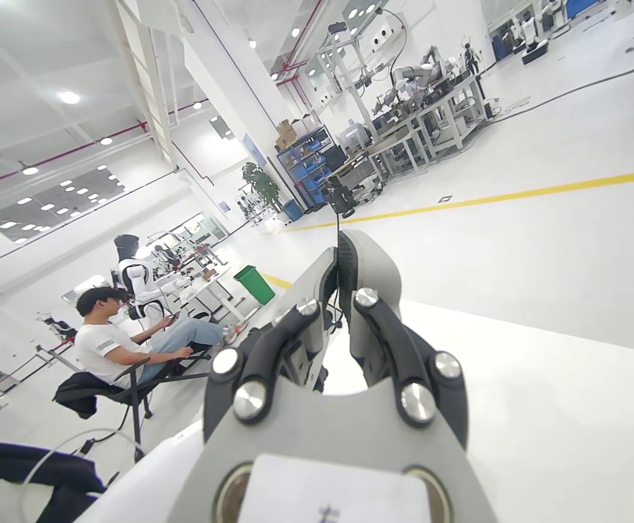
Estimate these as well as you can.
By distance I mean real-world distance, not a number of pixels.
The spot at column 212, row 31 and the spot at column 163, row 393 are 553 cm apart.
Seen from the camera, the spot at column 282, row 35 lies at a depth of 526 cm.
From the viewpoint of this photo, the spot at column 550, row 52 is 434 cm away.
Along the camera's viewing axis, the spot at column 212, row 31 is 388 cm out.
Measured from the camera, the spot at column 162, row 167 sits behind the spot at column 597, row 361 by 548 cm.
Between the spot at column 89, row 325 and the spot at column 163, row 393, the object deeper in the scene is the spot at column 163, row 393.
